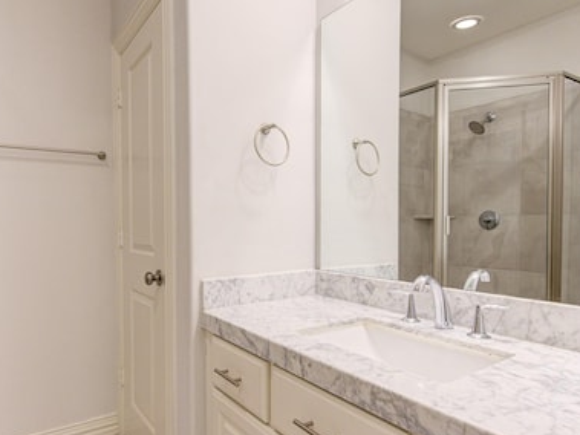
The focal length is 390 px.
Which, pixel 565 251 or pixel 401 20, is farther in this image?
pixel 401 20

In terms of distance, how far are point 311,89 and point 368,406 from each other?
4.10 feet

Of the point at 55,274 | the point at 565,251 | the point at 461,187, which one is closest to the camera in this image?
the point at 565,251

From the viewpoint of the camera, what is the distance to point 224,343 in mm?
1169

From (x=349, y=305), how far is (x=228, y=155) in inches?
26.9

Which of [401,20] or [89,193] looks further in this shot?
[89,193]

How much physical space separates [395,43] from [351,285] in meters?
0.87

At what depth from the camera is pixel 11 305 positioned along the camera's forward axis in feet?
5.50

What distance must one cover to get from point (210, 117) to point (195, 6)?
36 cm

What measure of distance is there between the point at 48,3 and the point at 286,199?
1.56 metres

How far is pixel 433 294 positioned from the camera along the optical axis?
1203mm

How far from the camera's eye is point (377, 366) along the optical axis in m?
0.81

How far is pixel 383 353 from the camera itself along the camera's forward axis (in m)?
1.19

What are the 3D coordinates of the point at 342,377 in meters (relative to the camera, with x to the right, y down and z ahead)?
(0.10, 0.32, 0.79)

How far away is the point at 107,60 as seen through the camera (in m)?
1.98

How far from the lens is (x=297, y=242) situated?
1.57 meters

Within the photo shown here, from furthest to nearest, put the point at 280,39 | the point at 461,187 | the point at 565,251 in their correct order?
the point at 280,39
the point at 461,187
the point at 565,251

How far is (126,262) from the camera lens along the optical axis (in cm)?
187

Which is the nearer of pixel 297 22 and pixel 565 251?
pixel 565 251

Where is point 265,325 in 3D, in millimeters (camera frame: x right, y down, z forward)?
(-79, 309, 1109)

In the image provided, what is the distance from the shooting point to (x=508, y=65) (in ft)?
3.82

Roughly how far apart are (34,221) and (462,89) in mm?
1860

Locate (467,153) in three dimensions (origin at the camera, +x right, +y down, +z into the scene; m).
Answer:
(0.51, -0.19, 1.26)
